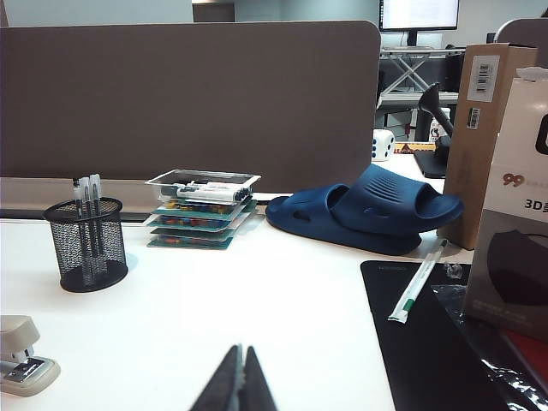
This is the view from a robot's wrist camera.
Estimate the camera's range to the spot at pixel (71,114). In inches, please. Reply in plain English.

In camera coordinates, the spot at pixel (71,114) has a depth of 30.9 in.

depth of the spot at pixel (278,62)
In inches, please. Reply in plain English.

The camera sees the spot at pixel (278,62) at a depth of 28.3 in.

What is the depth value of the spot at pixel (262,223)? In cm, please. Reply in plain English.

The range from the camera to the spot at pixel (262,223) is 70.9 cm.

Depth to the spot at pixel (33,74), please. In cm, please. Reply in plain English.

In this image, the depth of the spot at pixel (33,74) is roughly 76.4 cm.

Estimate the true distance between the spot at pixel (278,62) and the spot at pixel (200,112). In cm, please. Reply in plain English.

A string stretched from the spot at pixel (278,62) to the spot at pixel (200,112) would measure 17.9 cm.

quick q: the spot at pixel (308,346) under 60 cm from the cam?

yes

